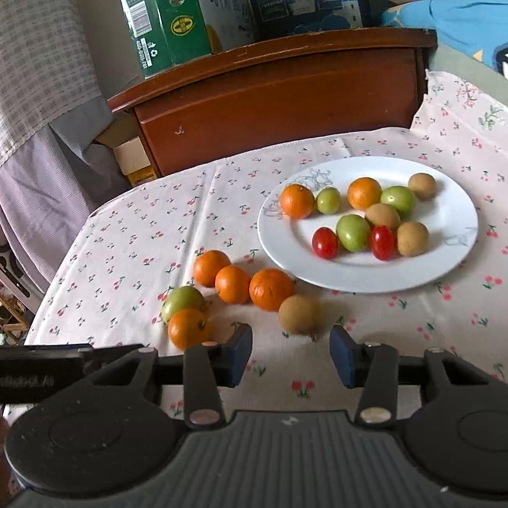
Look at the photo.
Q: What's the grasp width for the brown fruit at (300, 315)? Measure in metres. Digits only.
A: 0.032
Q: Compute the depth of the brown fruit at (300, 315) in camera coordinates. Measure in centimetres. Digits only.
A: 18.5
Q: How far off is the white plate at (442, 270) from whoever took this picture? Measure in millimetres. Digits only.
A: 191
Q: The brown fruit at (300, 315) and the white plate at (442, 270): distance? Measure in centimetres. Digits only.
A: 10.8
